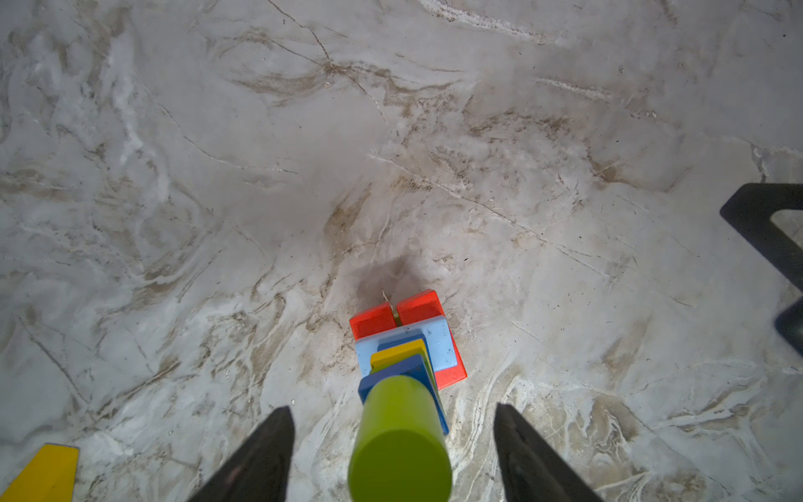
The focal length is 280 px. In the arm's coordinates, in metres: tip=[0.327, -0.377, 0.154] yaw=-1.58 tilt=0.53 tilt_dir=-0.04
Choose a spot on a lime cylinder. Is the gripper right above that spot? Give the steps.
Lime cylinder: at (400, 452)
Going straight down, the gripper lands at: (394, 428)
Gap right in the picture ≈ 0.001 m
Gap up in the picture ≈ 0.001 m
Picture right, in the arm's axes = (cos(yaw), sin(yaw)) = (cos(-1.58), sin(-1.58)) = (-0.009, -1.000)
Picture up, in the arm's axes = (-sin(yaw), cos(yaw)) = (1.000, -0.009)
Move = gap right × picture right + gap up × picture up = 0.001 × (-0.009, -1.000) + 0.001 × (1.000, -0.009) = (0.001, -0.001) m
New position = tip + move = (0.327, -0.377) + (0.001, -0.001) = (0.328, -0.378) m
Distance to move = √(0.001² + (-0.001)²) = 0.001 m
Lined up (within 0.02 m)? 0.001 < 0.02, so yes
